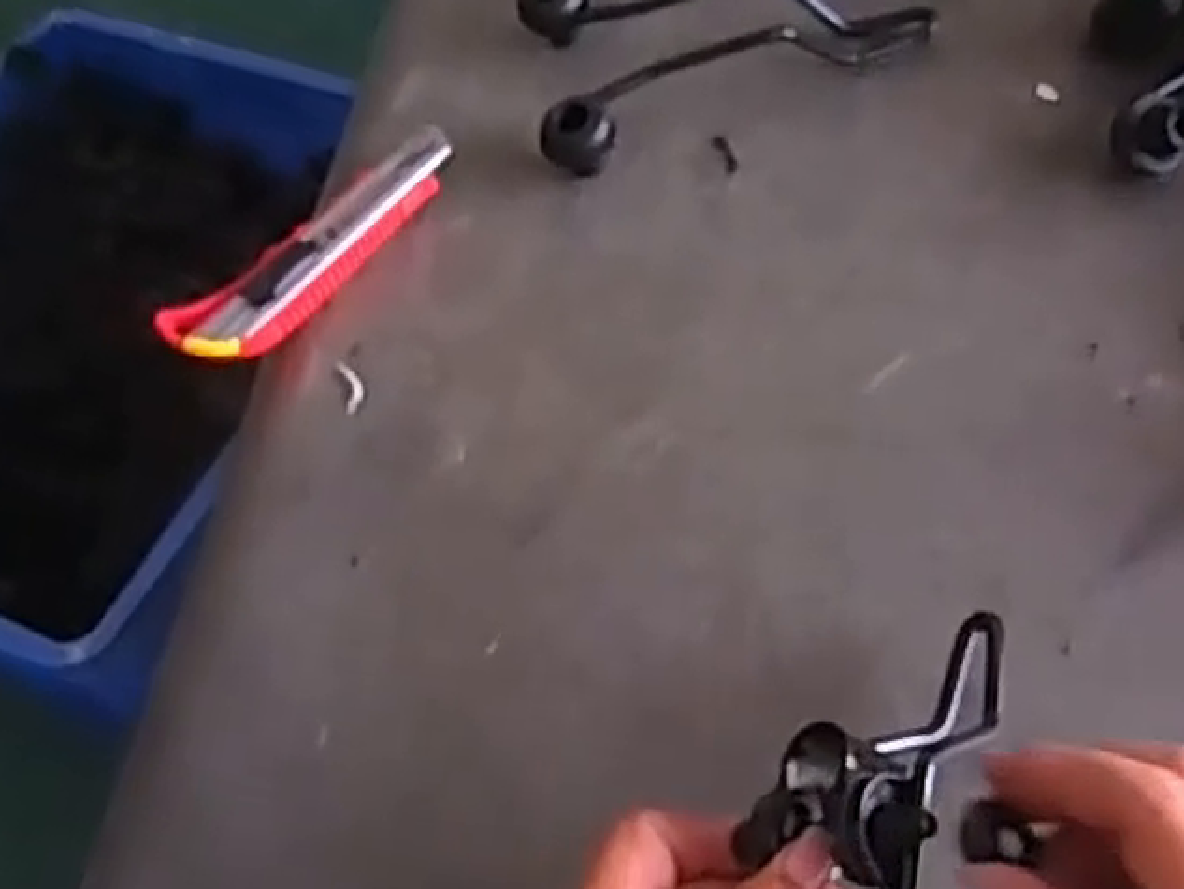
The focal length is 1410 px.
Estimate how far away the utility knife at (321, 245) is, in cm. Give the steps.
Opposite edges: (163, 343), (451, 145)
Real span across the view ≈ 15.8 cm
Span in the image = √((451 − 163)² + (343 − 145)²) = 349 px
Distance = focal length × real span / span in the image = 1410 × 15.8 / 349 = 63.8 cm
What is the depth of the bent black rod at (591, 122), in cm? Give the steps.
Opposite edges: (548, 163), (927, 10)
Real span across the view ≈ 19.1 cm
Span in the image = √((927 − 548)² + (163 − 10)²) = 409 px
Distance = focal length × real span / span in the image = 1410 × 19.1 / 409 = 65.8 cm
